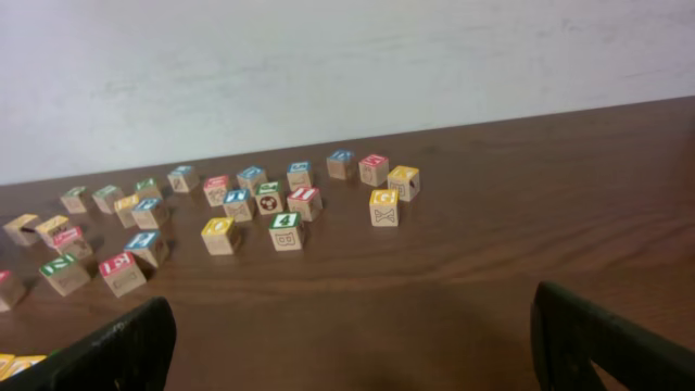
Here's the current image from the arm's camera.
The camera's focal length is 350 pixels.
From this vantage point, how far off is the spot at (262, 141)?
24.8 inches.
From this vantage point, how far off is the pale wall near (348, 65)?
22.2 inches.
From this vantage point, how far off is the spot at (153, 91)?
23.1 inches.
